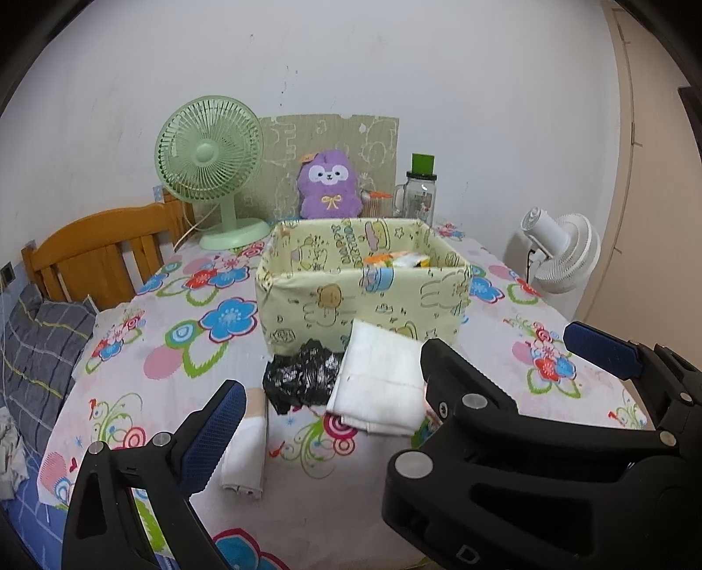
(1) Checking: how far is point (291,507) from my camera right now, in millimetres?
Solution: 147 mm
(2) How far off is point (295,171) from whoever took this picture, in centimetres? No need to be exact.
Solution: 62 cm
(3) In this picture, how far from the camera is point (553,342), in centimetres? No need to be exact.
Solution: 29 cm
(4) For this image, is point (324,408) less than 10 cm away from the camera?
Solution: No
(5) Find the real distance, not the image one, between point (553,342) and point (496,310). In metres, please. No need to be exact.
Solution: 0.10 m
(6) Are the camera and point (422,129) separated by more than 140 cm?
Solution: No
